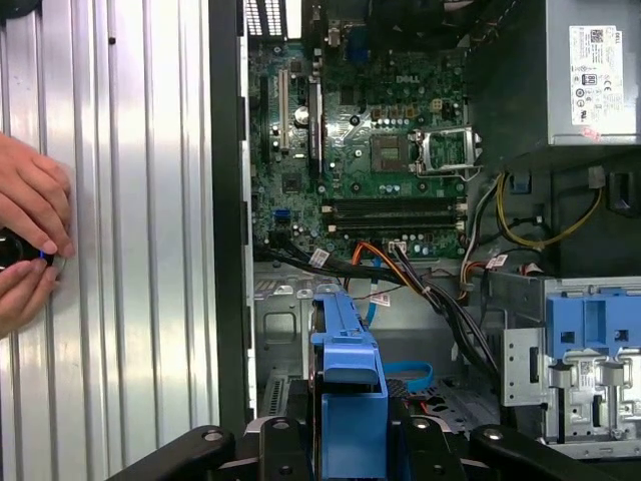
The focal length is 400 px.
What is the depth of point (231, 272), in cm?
28.5
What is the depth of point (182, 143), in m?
0.458
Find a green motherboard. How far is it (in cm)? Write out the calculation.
Location: (384, 187)
Endpoints: (359, 61), (359, 239)
Apparent size = 239 - 61 = 178 px
Real size: about 20.0 cm
Depth = focal length * real size / apparent size = 400 * 20.0 / 178 = 44.9 cm
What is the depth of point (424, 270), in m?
0.456
